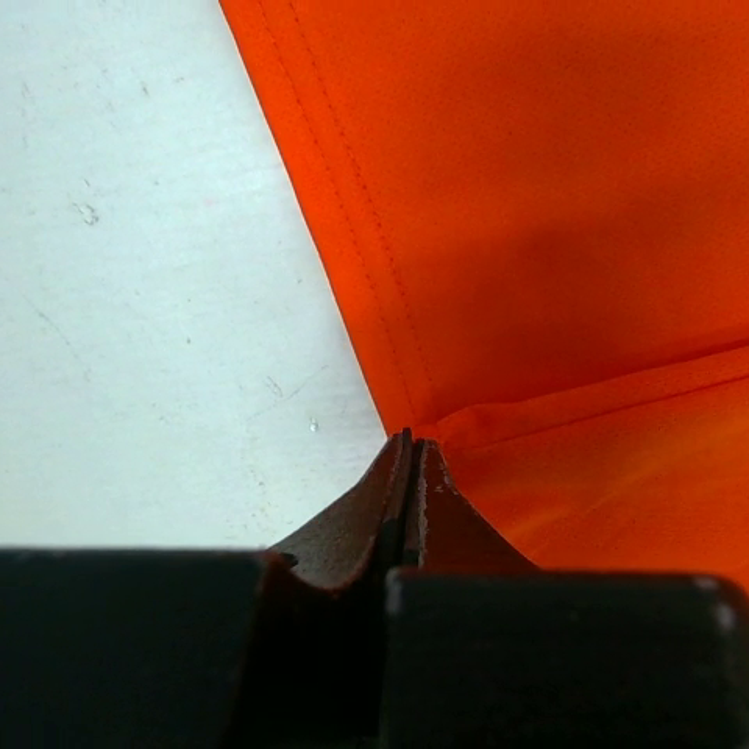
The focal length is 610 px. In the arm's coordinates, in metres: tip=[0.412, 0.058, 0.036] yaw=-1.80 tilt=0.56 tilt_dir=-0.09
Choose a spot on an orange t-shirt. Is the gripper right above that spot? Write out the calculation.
Orange t-shirt: pixel (628, 237)
Where the gripper would land: (426, 418)
Gap right in the picture ~ 0.049 m
Gap up in the picture ~ 0.049 m
Picture right, in the arm's axes = (cos(yaw), sin(yaw)) = (cos(-1.80), sin(-1.80)) = (-0.227, -0.974)
Picture up, in the arm's axes = (-sin(yaw), cos(yaw)) = (0.974, -0.227)
Move = gap right * picture right + gap up * picture up = 0.049 * (-0.227, -0.974) + 0.049 * (0.974, -0.227) = (0.037, -0.059) m
Goal = tip + move = (0.412, 0.058) + (0.037, -0.059) = (0.449, -0.001) m
Length of the move = sqrt(0.037**2 + (-0.059)**2) = 0.070 m
Lined up (within 0.02 m)? 0.070 >= 0.02, so no
